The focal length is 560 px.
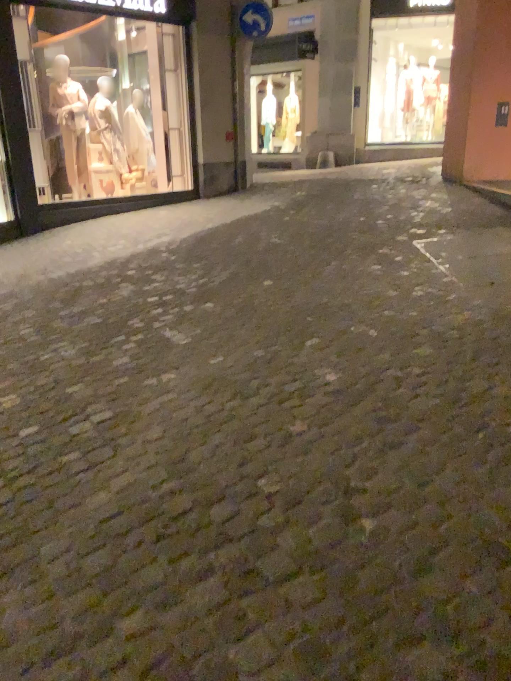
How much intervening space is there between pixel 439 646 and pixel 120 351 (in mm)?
2519

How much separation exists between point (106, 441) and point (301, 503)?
967mm

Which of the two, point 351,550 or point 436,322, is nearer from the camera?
point 351,550

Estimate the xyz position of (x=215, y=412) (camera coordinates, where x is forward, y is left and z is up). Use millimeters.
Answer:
(2580, 178, -364)

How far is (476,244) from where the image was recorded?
487 cm

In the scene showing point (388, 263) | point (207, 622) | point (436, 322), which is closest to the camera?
point (207, 622)

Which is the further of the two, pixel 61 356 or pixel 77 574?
pixel 61 356

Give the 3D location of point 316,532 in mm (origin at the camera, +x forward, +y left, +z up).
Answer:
(1774, -196, -627)

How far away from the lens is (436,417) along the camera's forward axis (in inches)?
91.0

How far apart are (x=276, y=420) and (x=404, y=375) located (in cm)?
70

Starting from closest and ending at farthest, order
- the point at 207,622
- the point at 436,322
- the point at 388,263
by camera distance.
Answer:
the point at 207,622
the point at 436,322
the point at 388,263

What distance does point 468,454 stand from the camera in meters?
2.05

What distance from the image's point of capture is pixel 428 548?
1653 millimetres

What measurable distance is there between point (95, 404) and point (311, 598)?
163cm

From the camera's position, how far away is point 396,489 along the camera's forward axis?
191 cm

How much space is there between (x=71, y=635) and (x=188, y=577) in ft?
1.13

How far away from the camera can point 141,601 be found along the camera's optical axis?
1.59 metres

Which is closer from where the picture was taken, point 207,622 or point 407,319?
point 207,622

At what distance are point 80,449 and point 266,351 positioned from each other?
1168 mm

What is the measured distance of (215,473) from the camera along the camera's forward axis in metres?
2.13

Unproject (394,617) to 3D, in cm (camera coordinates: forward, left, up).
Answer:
(145, -36, -73)

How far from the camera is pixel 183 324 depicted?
12.3 feet

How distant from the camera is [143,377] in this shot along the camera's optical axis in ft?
9.96
